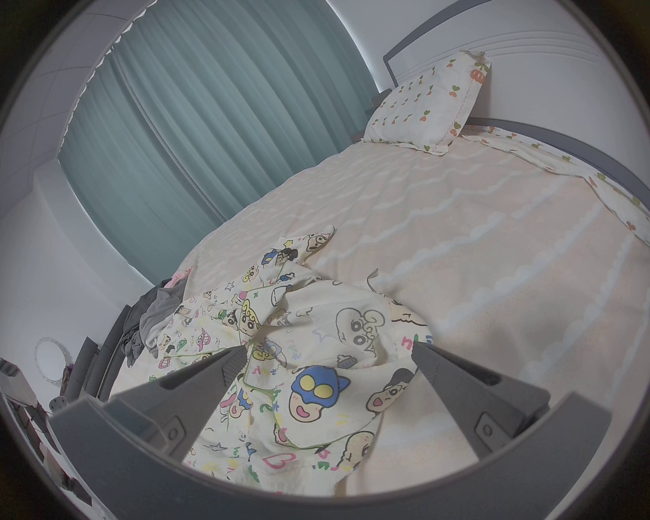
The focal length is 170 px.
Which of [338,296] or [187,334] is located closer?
[338,296]

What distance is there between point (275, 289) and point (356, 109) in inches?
62.39

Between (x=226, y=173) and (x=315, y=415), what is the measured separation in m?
1.657

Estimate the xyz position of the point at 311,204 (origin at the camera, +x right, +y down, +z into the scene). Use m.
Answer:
(-0.037, -0.167, 0.509)

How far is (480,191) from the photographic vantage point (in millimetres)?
211

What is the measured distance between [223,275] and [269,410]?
41.7cm

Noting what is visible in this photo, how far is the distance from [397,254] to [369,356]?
13.9 cm

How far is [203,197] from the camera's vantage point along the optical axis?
4.388 ft

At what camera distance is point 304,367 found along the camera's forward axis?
0.441ft

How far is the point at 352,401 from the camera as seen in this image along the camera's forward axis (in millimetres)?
103

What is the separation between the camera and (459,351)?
0.369ft

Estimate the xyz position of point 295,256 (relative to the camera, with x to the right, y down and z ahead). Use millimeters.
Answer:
(-52, -8, 309)

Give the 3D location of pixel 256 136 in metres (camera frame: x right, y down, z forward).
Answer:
(-0.530, -0.964, 1.141)

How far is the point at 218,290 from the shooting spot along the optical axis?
1.253 feet

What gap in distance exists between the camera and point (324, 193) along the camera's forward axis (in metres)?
0.522

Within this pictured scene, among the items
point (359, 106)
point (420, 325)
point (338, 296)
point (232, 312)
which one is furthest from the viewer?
point (359, 106)

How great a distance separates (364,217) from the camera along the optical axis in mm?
316

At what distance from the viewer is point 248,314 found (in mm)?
199

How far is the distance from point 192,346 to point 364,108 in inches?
68.34

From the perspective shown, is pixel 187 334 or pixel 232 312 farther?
pixel 187 334

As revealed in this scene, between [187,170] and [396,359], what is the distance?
1840 mm

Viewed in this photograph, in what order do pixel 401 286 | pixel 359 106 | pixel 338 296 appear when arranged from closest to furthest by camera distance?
pixel 338 296 → pixel 401 286 → pixel 359 106

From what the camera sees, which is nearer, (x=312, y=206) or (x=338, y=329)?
(x=338, y=329)
